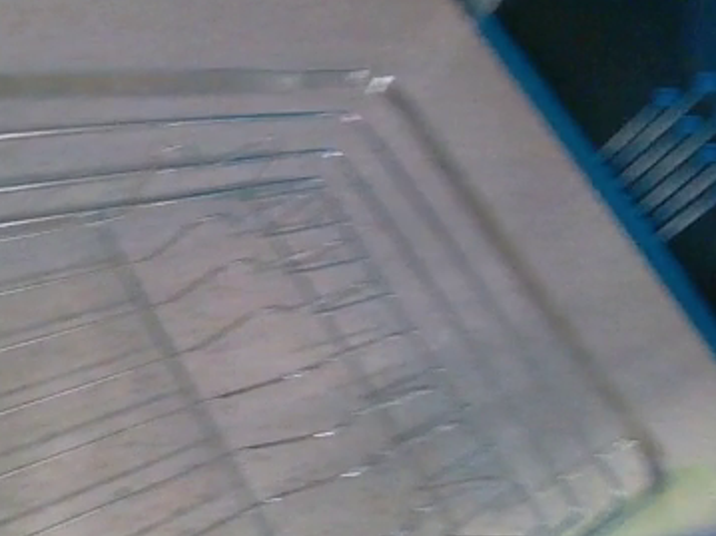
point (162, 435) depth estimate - 403mm
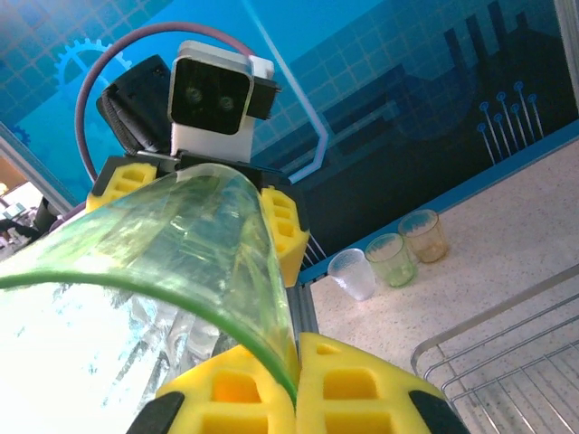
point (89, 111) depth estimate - 678mm
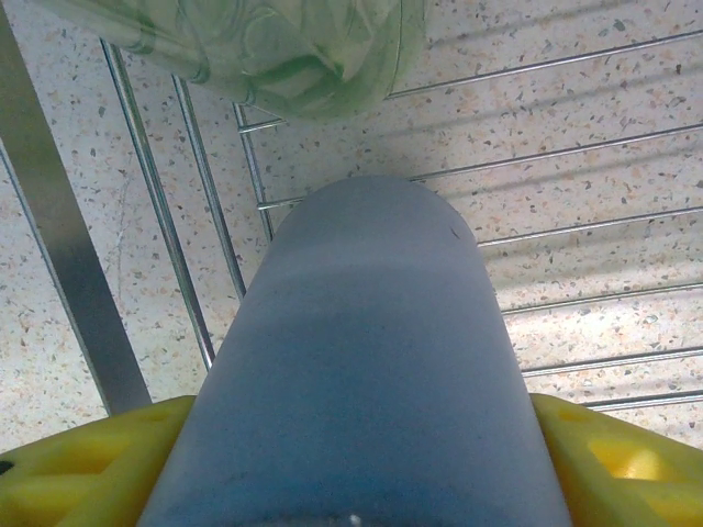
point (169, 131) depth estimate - 187mm
